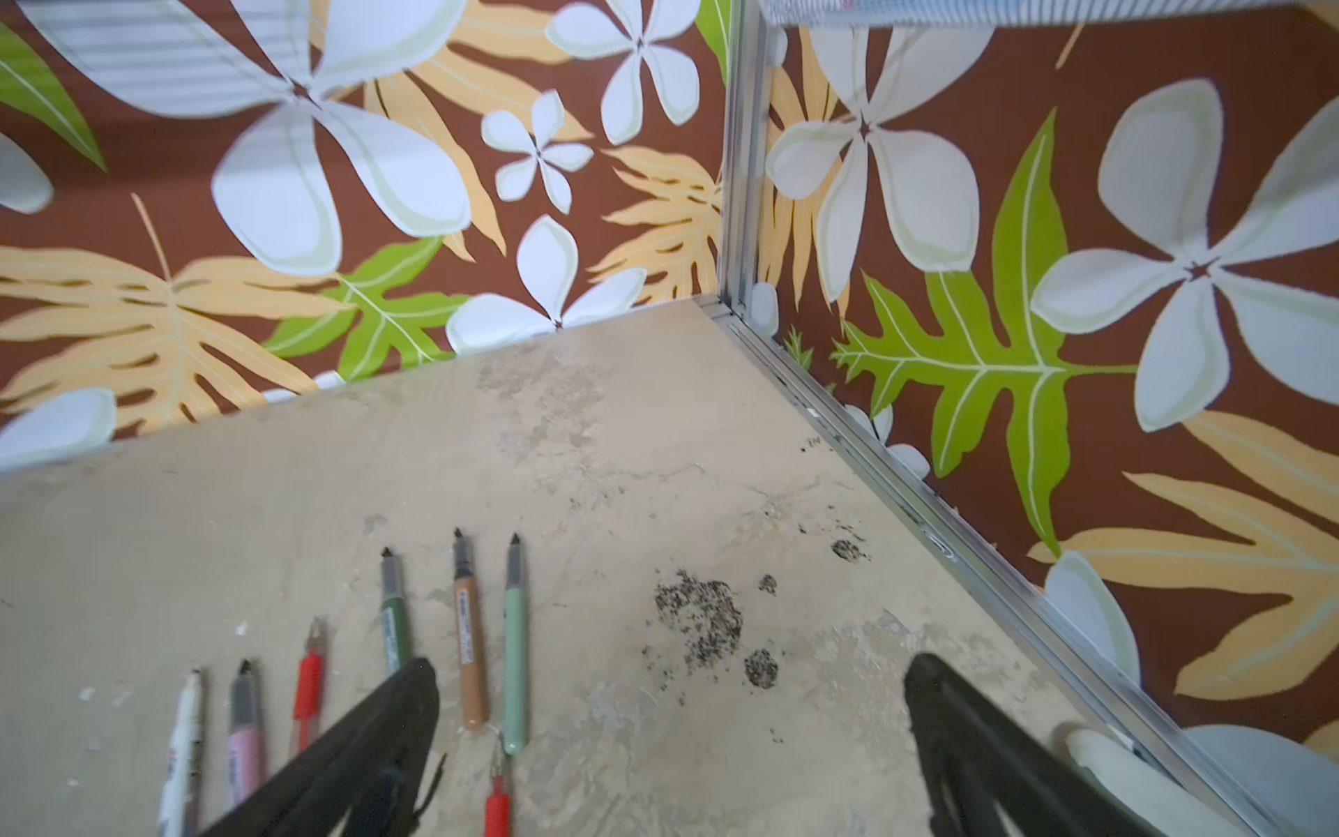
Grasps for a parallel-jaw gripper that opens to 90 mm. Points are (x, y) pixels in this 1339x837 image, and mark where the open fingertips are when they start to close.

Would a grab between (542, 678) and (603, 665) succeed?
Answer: No

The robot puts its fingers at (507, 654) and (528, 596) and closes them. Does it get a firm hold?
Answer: No

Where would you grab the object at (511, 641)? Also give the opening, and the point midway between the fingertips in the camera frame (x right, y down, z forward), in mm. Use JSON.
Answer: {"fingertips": [[490, 615], [547, 603]], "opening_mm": 33, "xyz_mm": [-88, 107, 281]}

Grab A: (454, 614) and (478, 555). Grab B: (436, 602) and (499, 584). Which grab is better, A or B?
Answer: B

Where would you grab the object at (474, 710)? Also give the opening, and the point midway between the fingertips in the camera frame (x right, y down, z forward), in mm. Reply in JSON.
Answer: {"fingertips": [[448, 619], [489, 598]], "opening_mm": 24, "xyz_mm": [-118, 108, 283]}

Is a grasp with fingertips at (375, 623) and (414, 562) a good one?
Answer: No

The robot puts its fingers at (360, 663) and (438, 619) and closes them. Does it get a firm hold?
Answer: Yes

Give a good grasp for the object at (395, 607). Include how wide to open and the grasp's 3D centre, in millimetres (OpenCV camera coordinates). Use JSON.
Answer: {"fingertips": [[365, 611], [423, 585]], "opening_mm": 33, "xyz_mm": [-167, 104, 289]}

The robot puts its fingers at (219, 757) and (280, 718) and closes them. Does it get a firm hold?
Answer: Yes

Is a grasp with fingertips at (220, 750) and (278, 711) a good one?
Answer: Yes

